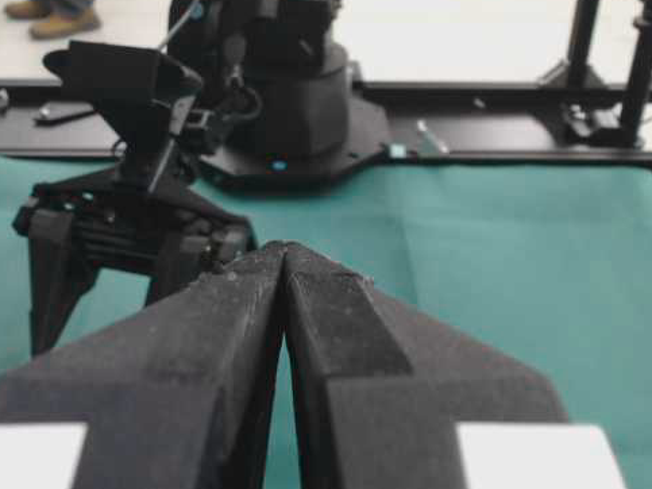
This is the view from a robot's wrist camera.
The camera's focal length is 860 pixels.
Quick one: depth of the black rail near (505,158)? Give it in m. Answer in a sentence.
The black rail near (505,158) sits about 0.730m away.

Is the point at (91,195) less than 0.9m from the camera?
yes

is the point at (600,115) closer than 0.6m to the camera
no

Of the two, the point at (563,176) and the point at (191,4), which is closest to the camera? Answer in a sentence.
The point at (191,4) is the nearer one.

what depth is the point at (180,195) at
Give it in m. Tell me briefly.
Looks like 0.418m.

